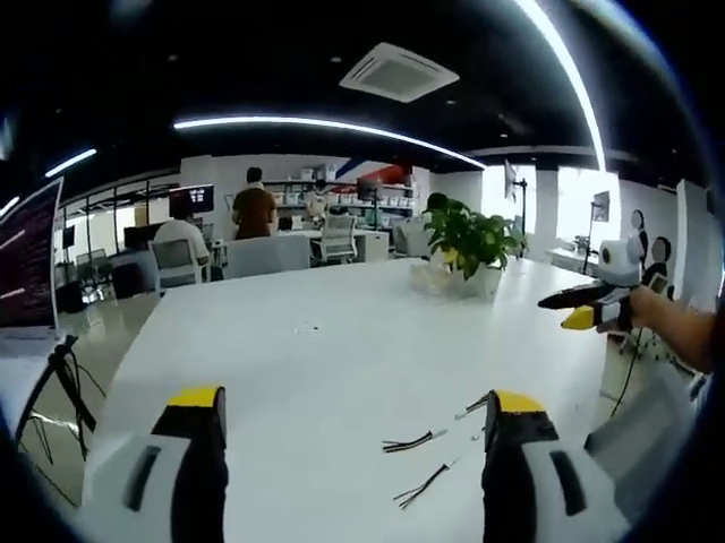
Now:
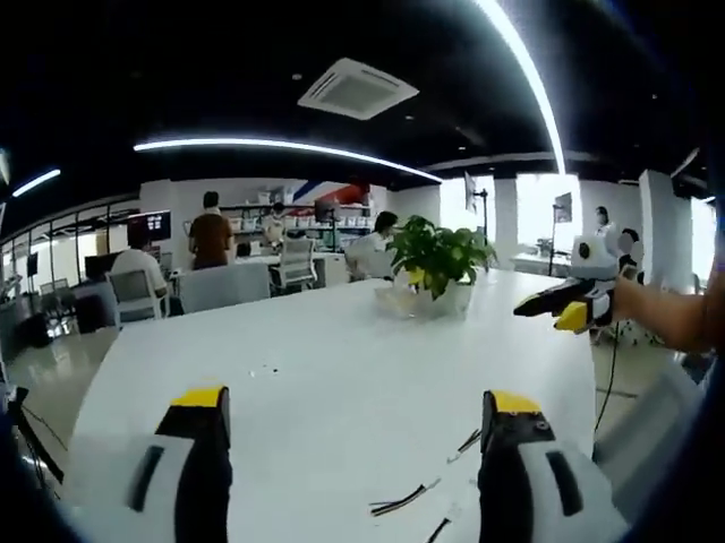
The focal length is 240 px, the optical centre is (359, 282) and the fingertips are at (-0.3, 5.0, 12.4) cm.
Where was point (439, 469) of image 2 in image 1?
[446, 423]
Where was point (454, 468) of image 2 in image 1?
[460, 425]
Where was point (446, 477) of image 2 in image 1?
[452, 430]
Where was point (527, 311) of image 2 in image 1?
[551, 305]
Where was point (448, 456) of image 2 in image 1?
[456, 413]
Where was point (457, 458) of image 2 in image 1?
[463, 416]
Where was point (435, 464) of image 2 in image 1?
[444, 417]
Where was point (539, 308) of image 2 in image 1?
[563, 303]
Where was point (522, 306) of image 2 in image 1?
[546, 299]
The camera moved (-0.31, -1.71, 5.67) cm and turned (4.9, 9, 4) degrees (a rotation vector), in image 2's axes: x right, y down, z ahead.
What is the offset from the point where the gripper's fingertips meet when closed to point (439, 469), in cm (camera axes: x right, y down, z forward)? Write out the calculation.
In image 1: (446, 423)
Lens distortion: too large to triangulate
Estimated depth ≈ 21.8 cm
Right of the camera ≈ 10.0 cm
Down from the camera ≈ 23.5 cm
Offset = (right, down, depth) − fingertips = (10.0, 23.5, 21.8) − (-0.3, 5.0, 12.4) = (10.3, 18.5, 9.4) cm
Would closing now pinch that exact spot? no
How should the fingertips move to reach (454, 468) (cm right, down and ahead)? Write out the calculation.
In image 1: (460, 425)
Lens distortion: too large to triangulate
Estimated depth ≈ 21.4 cm
Right of the camera ≈ 12.0 cm
Down from the camera ≈ 23.5 cm
Offset = (right, down, depth) − fingertips = (12.0, 23.5, 21.4) − (-0.3, 5.0, 12.4) = (12.3, 18.5, 9.0) cm
Would closing now pinch that exact spot? no
